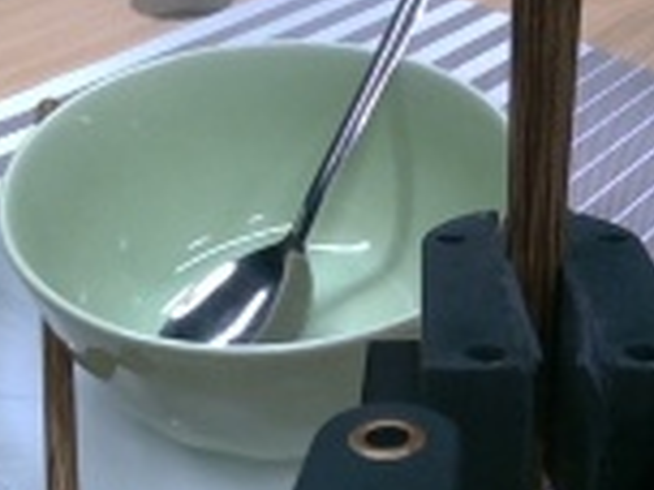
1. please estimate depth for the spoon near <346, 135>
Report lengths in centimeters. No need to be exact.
Approximately 26 centimeters
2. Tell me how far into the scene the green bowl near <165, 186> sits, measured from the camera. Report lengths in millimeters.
Approximately 262 millimeters
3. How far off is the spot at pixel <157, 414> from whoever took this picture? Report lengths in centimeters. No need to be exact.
Approximately 21 centimeters
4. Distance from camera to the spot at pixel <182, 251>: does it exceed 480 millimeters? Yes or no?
No
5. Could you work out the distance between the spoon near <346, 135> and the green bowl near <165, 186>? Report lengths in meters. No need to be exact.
Approximately 0.05 meters
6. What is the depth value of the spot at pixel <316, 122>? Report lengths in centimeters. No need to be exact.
Approximately 27 centimeters
